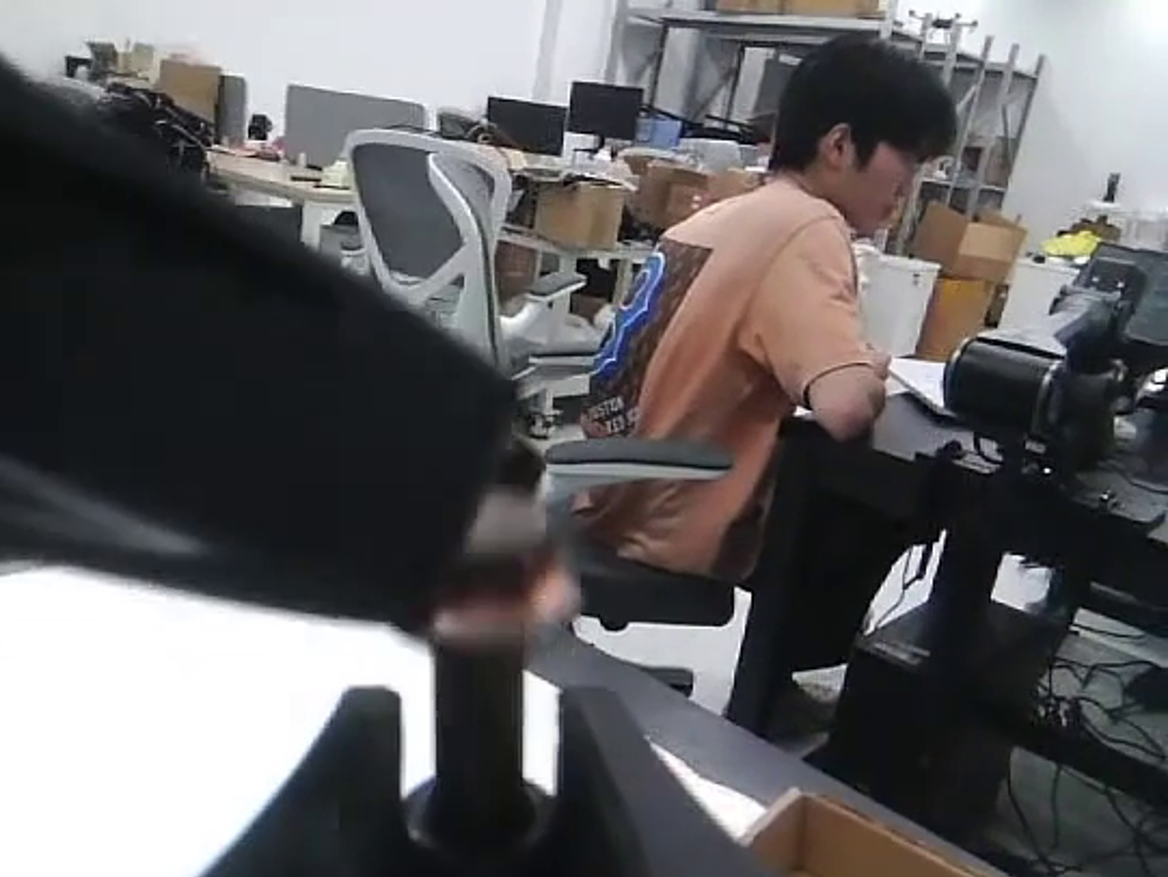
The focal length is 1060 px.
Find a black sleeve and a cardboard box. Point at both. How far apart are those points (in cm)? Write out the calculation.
Black sleeve: pixel (14, 281), depth: about 8.1 cm
Cardboard box: pixel (979, 249), depth: about 568.9 cm
Offset in the image plane: about 295.2 cm
Depth offset = 568.9 - 8.1 = 560.8 cm
Total distance = sqrt(offset in the image plane^2 + depth offset^2) = sqrt(295.2^2 + 560.8^2) = 633.8 cm
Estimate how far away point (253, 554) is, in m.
0.082
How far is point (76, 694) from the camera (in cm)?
59.1
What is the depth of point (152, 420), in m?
0.082
